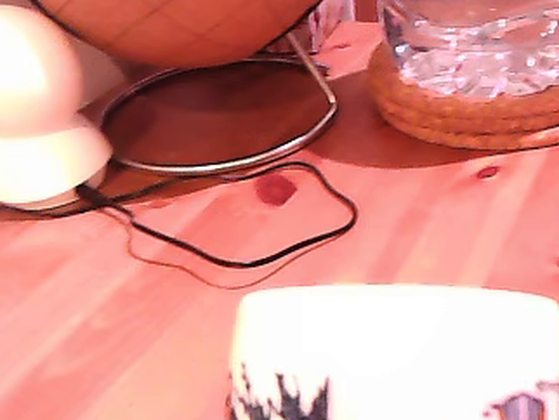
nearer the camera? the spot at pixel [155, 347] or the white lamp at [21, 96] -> spot at pixel [155, 347]
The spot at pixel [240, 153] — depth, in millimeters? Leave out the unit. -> 570
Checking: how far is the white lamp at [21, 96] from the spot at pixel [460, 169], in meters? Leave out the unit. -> 0.272
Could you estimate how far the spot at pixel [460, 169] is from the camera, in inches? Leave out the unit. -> 20.1
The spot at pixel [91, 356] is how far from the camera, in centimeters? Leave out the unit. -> 40.1
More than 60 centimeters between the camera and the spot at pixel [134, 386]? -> No.
